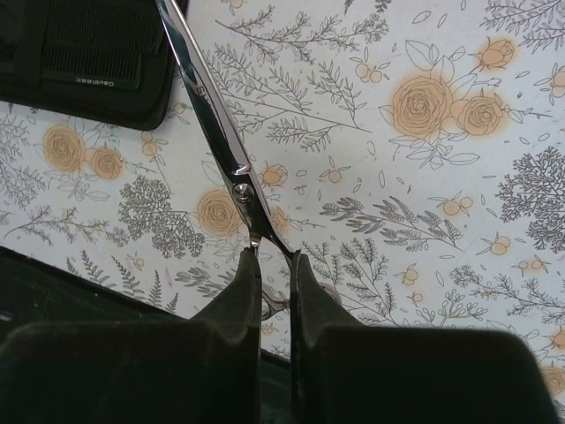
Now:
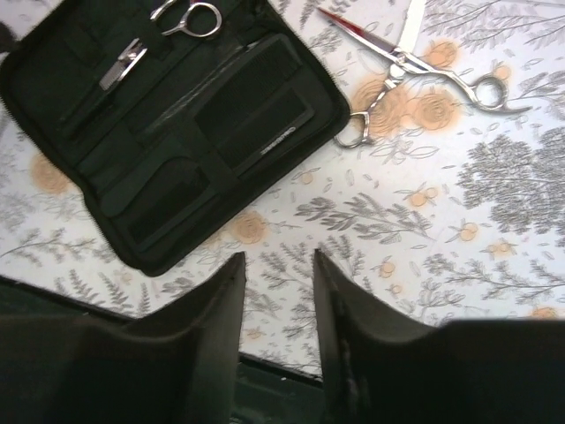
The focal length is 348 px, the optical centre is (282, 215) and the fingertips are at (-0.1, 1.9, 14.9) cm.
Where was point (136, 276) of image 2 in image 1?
[147, 263]
